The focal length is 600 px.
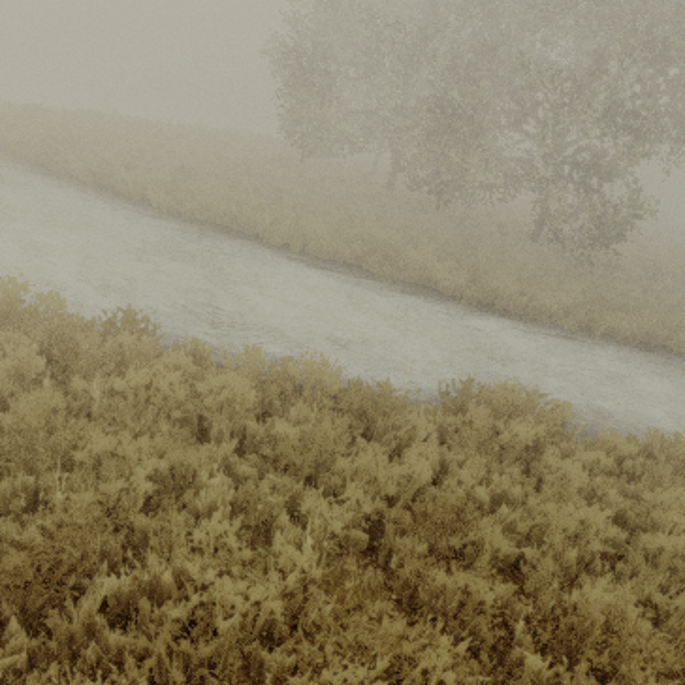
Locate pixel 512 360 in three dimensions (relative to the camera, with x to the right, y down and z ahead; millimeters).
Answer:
(3194, 408, 11399)

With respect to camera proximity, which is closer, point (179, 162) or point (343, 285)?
point (343, 285)

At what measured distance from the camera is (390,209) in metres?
22.2

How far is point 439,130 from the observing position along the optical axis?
19551 mm

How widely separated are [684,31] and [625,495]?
1628 cm

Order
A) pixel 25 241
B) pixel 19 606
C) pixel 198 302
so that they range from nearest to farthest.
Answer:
pixel 19 606
pixel 198 302
pixel 25 241

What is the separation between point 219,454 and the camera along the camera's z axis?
5.39 meters

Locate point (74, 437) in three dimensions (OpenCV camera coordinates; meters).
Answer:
(-2.31, 0.84, 5.12)

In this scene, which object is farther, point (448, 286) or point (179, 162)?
point (179, 162)

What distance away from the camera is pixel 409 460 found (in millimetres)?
6077

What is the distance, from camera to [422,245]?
719 inches

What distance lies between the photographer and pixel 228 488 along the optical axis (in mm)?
5203

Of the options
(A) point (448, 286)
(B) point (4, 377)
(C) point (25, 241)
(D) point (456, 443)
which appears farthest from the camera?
(A) point (448, 286)

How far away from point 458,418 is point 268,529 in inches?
117

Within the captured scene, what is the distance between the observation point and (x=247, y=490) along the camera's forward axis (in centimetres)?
490

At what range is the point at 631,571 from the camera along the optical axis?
5383mm

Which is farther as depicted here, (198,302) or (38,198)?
(38,198)

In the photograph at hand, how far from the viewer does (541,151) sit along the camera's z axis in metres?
18.8

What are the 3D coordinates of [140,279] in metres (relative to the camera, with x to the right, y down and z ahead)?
(-3.65, -1.05, 11.21)

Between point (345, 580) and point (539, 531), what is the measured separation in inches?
76.8

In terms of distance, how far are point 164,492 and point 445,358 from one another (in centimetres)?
657

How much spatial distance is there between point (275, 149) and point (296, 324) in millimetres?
25141

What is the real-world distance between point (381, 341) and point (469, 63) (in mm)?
14396
